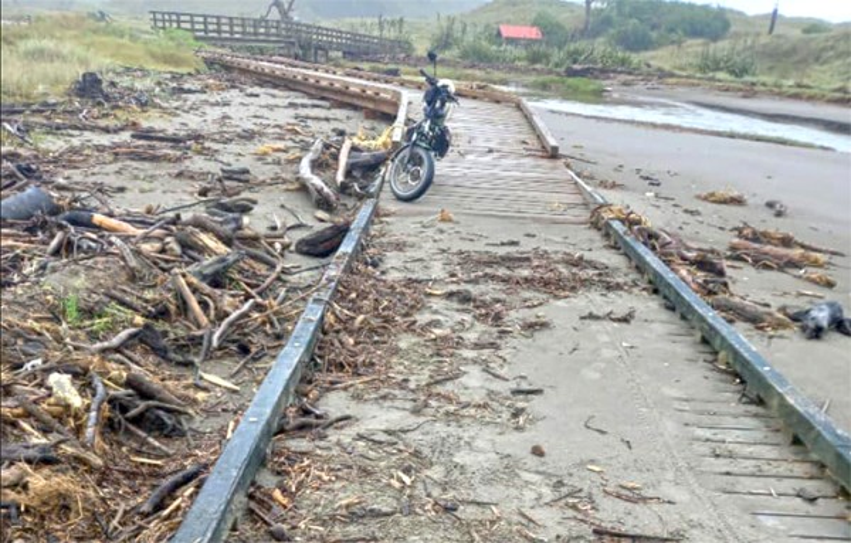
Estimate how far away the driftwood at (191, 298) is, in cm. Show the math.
Opposite edges: (173, 271), (206, 329)
Actual size: about 44.5 cm
Size in pixels = sqrt((206 - 173)^2 + (329 - 271)^2) = 67 px
Focal length: about 780 px
Depth = focal length * actual size / size in pixels = 780 * 44.5 / 67 = 518.1 cm
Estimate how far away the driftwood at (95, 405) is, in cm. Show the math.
Opposite edges: (99, 375), (91, 446)
Actual size: about 30.9 cm
Size in pixels = sqrt((99 - 91)^2 + (446 - 375)^2) = 71 px
Depth = focal length * actual size / size in pixels = 780 * 30.9 / 71 = 339.5 cm
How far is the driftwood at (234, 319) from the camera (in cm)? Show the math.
Opposite edges: (254, 298), (210, 347)
Actual size: about 43.5 cm
Size in pixels = sqrt((254 - 210)^2 + (347 - 298)^2) = 66 px
Depth = focal length * actual size / size in pixels = 780 * 43.5 / 66 = 514.1 cm
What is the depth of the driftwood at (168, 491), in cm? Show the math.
Opposite edges: (138, 514), (199, 463)
Actual size: about 32.4 cm
Size in pixels = sqrt((199 - 138)^2 + (514 - 463)^2) = 80 px
Depth = focal length * actual size / size in pixels = 780 * 32.4 / 80 = 315.9 cm
